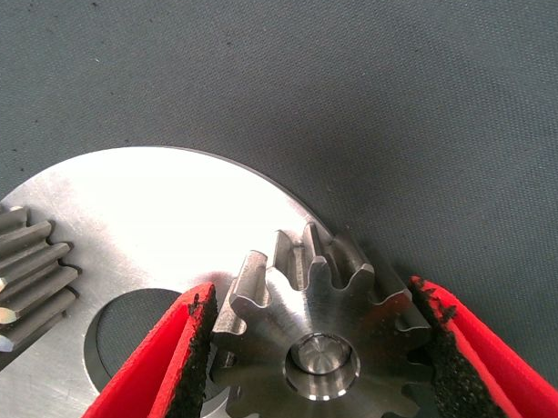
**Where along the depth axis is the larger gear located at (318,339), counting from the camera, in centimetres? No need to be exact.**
8 centimetres

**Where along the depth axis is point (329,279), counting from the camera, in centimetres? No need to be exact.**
7 centimetres

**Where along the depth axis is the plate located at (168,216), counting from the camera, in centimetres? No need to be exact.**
10 centimetres

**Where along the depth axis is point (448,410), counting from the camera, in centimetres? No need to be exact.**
7 centimetres

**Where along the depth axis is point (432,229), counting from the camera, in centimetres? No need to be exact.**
11 centimetres

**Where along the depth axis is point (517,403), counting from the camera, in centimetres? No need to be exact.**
6 centimetres

